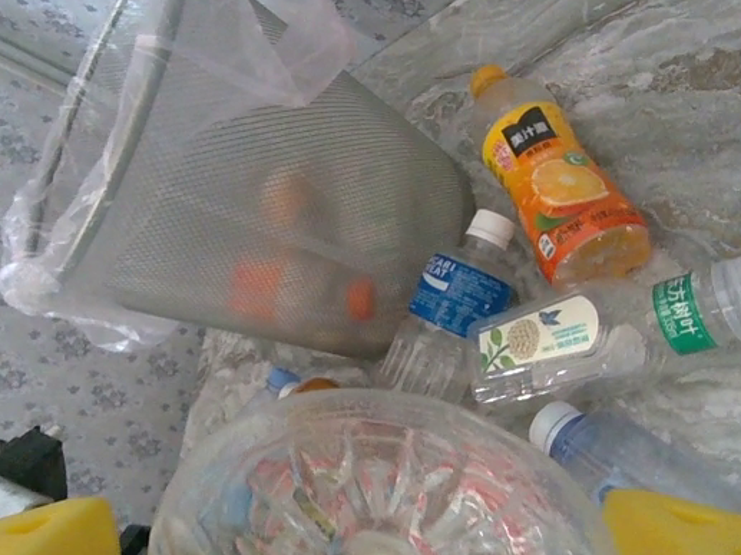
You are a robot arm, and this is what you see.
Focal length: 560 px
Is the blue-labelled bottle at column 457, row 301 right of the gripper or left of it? right
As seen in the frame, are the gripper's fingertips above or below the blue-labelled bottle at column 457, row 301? below
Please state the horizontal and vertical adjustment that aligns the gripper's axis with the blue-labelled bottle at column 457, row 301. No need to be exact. right 3 in and down 3 in
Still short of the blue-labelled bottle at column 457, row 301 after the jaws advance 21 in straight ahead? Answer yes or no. no
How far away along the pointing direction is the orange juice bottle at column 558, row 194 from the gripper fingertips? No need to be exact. 10 in
